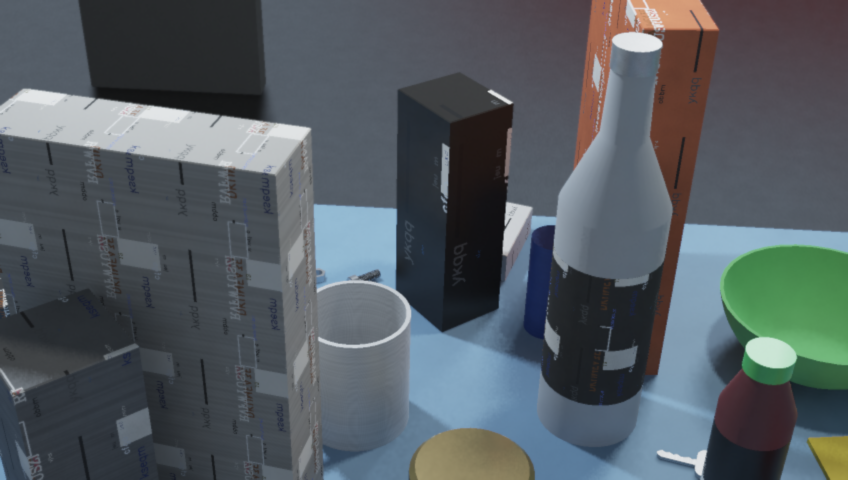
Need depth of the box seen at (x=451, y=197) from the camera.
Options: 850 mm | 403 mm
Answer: 850 mm
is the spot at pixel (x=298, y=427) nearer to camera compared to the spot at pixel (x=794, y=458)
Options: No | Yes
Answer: Yes
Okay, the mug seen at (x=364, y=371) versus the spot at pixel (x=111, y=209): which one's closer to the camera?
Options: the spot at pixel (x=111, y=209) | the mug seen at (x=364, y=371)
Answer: the spot at pixel (x=111, y=209)
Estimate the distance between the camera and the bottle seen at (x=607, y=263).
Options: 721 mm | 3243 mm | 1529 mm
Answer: 721 mm
